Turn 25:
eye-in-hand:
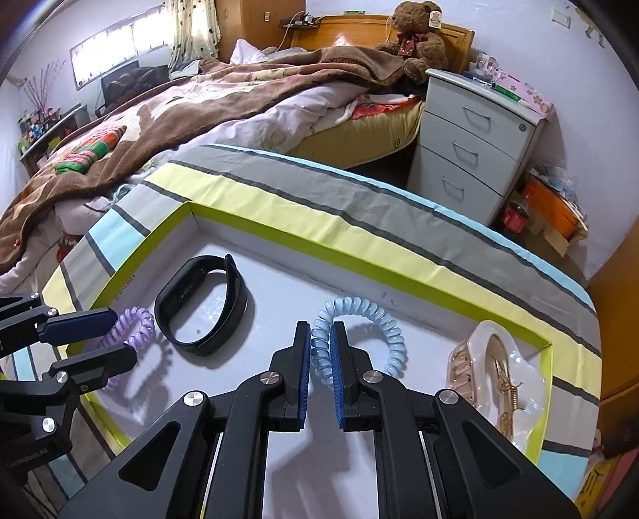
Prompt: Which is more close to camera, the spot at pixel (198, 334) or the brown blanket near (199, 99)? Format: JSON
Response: {"answer": "spot at pixel (198, 334)"}

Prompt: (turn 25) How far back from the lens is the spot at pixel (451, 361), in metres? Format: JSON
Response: {"answer_m": 0.12}

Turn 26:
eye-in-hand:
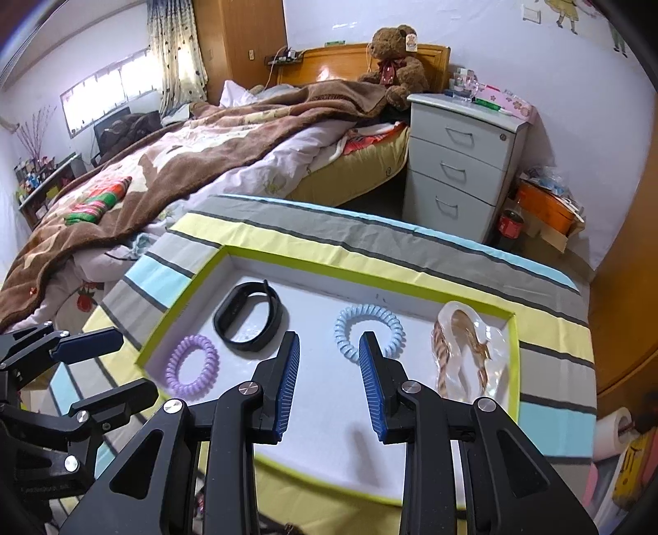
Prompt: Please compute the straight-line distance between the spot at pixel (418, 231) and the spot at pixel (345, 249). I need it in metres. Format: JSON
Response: {"answer_m": 0.09}

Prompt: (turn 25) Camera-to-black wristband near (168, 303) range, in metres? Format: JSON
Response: {"answer_m": 0.13}

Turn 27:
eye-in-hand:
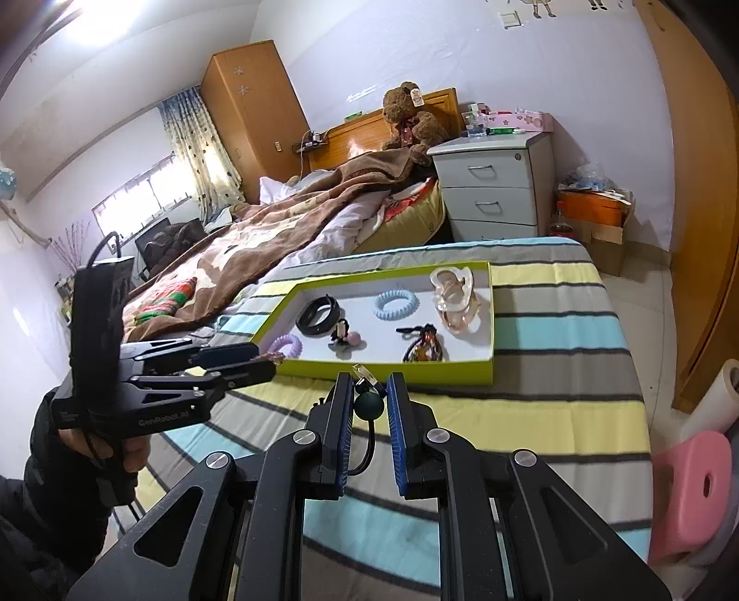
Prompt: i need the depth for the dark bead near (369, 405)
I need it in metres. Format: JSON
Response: {"answer_m": 0.11}

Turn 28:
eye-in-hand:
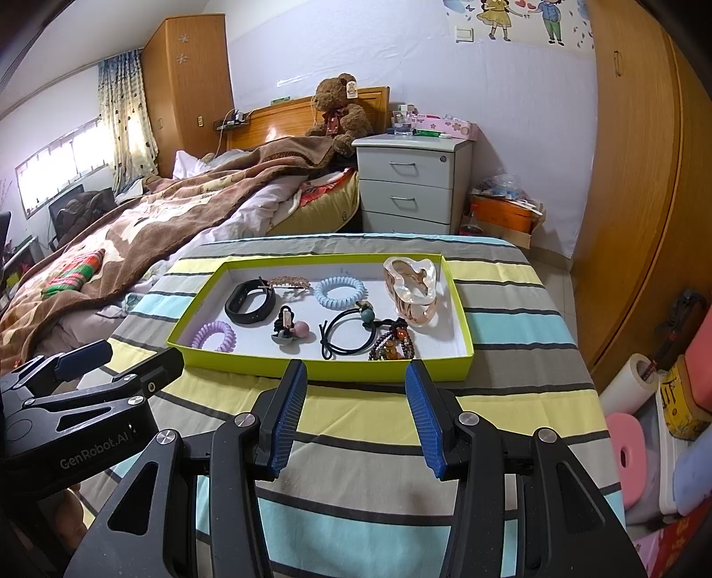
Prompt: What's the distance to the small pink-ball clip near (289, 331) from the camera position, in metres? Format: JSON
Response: {"answer_m": 0.25}

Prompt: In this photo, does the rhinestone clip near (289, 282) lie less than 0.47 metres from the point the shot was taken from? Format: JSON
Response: {"answer": true}

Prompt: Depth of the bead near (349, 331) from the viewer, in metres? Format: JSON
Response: {"answer_m": 0.26}

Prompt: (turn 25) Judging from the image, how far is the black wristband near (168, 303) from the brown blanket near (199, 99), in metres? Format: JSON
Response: {"answer_m": 0.88}

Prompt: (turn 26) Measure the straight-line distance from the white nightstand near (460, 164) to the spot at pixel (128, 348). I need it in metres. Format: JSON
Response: {"answer_m": 0.97}

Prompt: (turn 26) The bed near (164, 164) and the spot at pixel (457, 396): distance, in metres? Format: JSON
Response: {"answer_m": 0.98}

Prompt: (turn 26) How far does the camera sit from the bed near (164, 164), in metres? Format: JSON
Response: {"answer_m": 0.69}

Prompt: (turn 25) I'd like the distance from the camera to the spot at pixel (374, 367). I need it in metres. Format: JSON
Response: {"answer_m": 0.13}

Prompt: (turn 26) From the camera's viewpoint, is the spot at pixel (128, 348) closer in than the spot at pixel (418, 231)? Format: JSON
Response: {"answer": true}

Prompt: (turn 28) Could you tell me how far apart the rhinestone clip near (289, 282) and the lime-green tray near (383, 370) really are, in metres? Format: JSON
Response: {"answer_m": 0.17}

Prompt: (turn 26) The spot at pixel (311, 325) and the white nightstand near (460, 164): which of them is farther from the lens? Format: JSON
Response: {"answer": "white nightstand near (460, 164)"}

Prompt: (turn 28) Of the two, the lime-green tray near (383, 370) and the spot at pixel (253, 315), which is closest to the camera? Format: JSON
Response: {"answer": "lime-green tray near (383, 370)"}

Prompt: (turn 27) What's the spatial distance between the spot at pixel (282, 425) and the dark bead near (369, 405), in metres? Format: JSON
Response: {"answer_m": 0.18}

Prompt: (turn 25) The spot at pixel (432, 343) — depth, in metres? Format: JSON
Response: {"answer_m": 0.13}

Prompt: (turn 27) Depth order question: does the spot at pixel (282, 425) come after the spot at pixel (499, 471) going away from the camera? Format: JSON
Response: {"answer": true}

